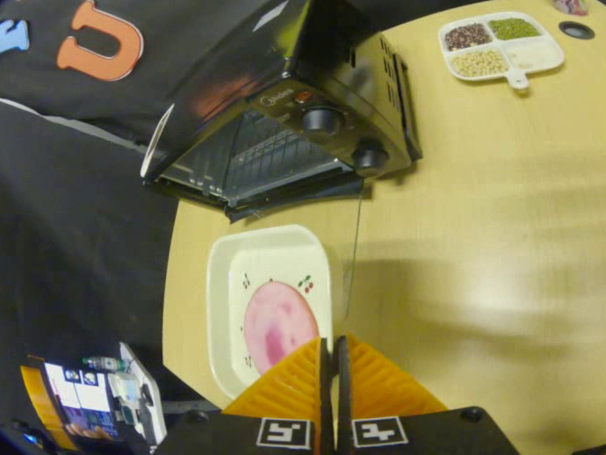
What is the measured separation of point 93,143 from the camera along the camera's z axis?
961 millimetres

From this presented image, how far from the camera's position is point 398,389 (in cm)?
9.0

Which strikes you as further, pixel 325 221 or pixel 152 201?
pixel 152 201

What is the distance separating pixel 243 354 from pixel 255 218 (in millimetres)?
317

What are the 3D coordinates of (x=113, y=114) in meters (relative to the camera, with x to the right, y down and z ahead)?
(-0.682, -0.444, 0.784)

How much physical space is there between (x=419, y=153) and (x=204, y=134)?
0.752 feet

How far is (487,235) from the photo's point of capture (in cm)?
23.2

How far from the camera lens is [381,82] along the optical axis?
248 mm

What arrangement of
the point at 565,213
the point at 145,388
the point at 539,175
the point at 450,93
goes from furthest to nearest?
the point at 145,388 > the point at 450,93 > the point at 539,175 > the point at 565,213

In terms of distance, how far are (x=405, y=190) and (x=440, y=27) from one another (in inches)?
13.86

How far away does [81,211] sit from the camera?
38.05 inches

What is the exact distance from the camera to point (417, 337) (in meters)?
0.255

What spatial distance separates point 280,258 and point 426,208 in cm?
17.5

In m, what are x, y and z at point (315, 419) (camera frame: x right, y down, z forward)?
(0.002, 0.071, 0.075)

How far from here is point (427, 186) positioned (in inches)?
11.41

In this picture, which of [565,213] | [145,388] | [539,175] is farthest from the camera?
[145,388]

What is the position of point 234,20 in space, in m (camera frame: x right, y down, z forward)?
(-0.167, -0.512, 0.467)

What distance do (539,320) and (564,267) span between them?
0.056 meters

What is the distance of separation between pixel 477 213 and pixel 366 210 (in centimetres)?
13.5

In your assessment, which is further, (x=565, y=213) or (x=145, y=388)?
(x=145, y=388)

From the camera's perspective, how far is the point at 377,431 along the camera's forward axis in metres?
0.060

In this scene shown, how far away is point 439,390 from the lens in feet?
0.713

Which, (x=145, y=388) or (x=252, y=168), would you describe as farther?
(x=145, y=388)
